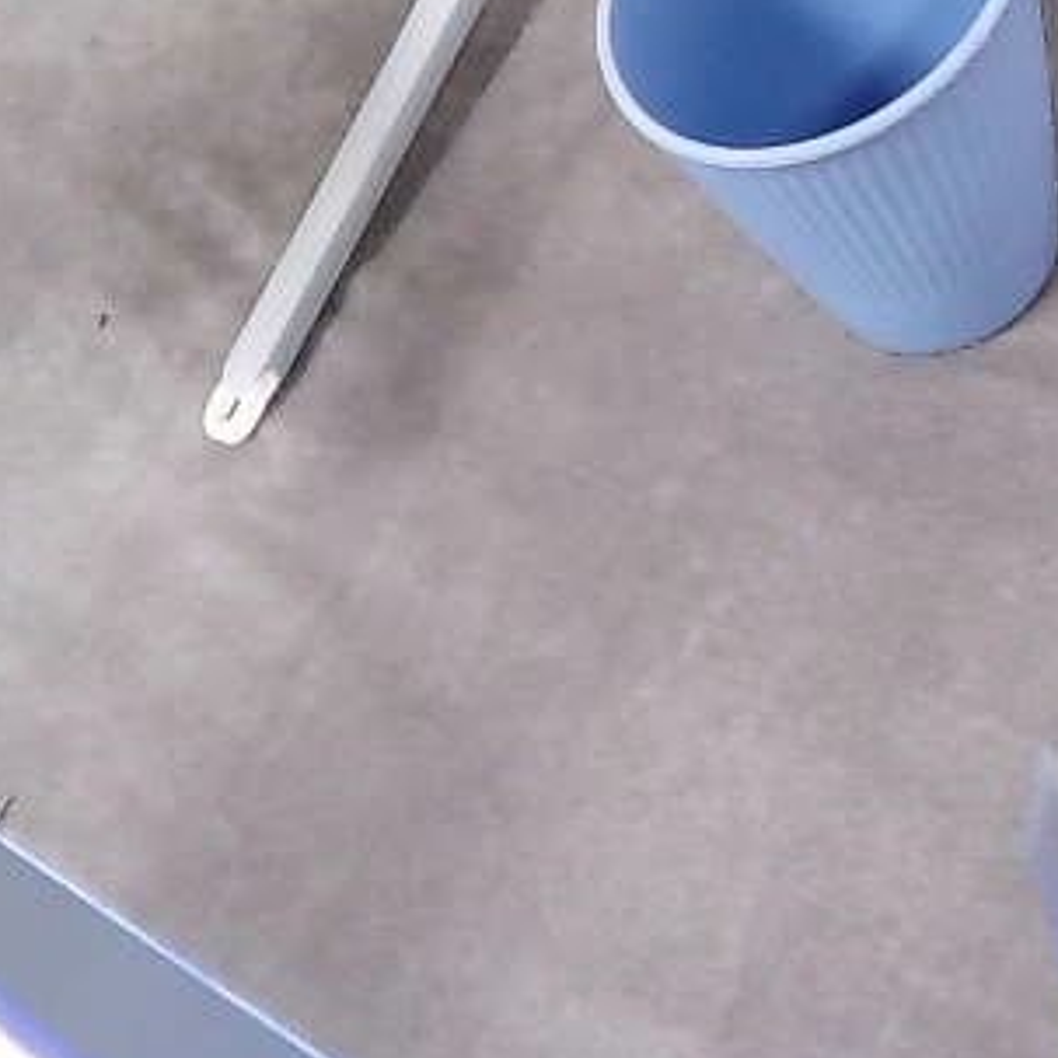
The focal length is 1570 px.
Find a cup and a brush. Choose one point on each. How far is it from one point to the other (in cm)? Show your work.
Cup: at (846, 29), depth: about 35.5 cm
Brush: at (361, 169), depth: about 46.6 cm
Gap in the image plane: about 12.0 cm
Depth gap = 46.6 - 35.5 = 11.1 cm
Total distance = sqrt(gap in the image plane^2 + depth gap^2) = sqrt(12.0^2 + 11.1^2) = 16.3 cm
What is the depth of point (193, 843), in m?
0.415
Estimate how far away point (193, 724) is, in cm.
42.9
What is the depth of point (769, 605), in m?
0.364
